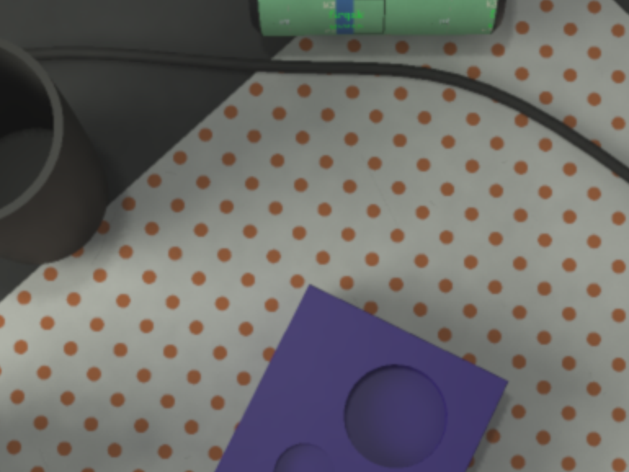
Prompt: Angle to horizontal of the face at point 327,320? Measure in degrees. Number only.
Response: 0

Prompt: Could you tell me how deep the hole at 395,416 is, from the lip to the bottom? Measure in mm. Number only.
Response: 9

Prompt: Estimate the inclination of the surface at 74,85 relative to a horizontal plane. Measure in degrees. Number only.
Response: 0

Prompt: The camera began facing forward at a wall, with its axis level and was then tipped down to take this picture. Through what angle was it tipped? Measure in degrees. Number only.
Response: 78

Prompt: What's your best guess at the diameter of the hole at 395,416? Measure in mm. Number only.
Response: 48

